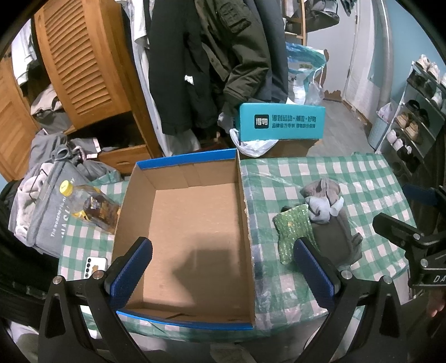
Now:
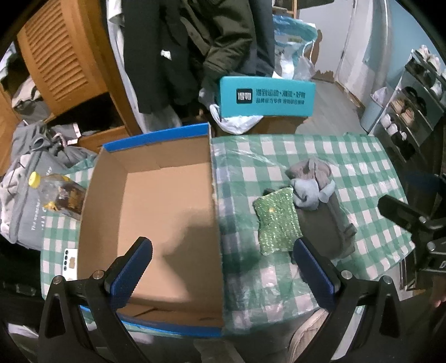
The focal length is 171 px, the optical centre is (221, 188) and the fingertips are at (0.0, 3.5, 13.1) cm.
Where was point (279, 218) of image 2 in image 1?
[296, 230]
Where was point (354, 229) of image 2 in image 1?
[360, 237]
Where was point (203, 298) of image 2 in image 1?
[231, 303]
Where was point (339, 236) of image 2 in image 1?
[348, 245]
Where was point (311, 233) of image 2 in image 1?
[324, 243]
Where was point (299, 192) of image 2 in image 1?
[313, 208]
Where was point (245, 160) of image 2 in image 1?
[265, 181]
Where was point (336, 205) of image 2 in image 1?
[345, 219]
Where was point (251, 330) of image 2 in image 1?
[271, 331]
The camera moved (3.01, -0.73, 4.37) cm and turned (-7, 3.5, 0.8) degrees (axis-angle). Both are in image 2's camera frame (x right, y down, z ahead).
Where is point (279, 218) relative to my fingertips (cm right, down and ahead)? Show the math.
In image 1: (296, 230)
Lens distortion: too large to triangulate
Depth ≈ 27.1 cm
Right of the camera ≈ 9.5 cm
Down from the camera ≈ 5.0 cm
From the fingertips = (right, down, depth) − fingertips = (9.5, 5.0, 27.1) − (0.0, 3.5, 13.1) = (9.5, 1.5, 14.0) cm
Is that point where the fingertips would close? no
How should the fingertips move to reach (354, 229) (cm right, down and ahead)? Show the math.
In image 1: (360, 237)
Lens distortion: too large to triangulate
Depth ≈ 20.0 cm
Right of the camera ≈ 20.5 cm
Down from the camera ≈ 6.4 cm
From the fingertips = (right, down, depth) − fingertips = (20.5, 6.4, 20.0) − (0.0, 3.5, 13.1) = (20.5, 2.9, 6.9) cm
Is that point where the fingertips would close? no
